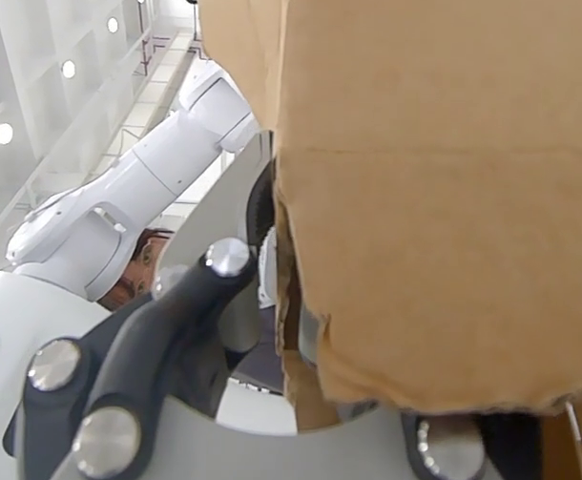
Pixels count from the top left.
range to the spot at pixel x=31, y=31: 508 cm
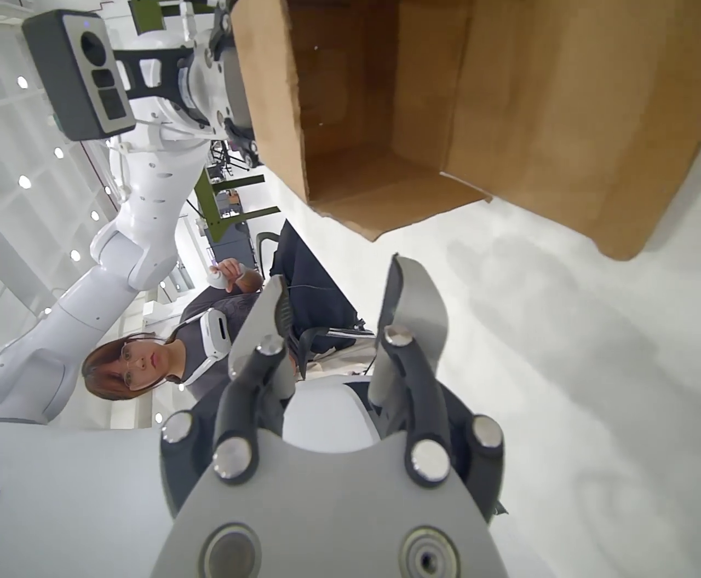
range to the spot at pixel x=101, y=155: 541 cm
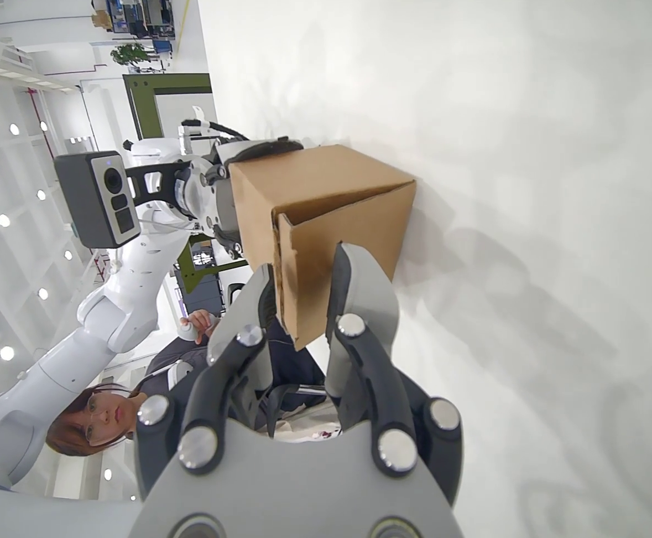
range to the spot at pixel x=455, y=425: 7 cm
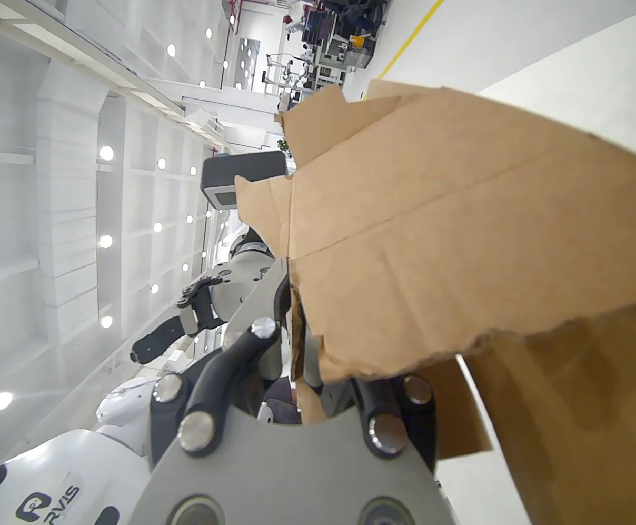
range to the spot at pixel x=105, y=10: 297 cm
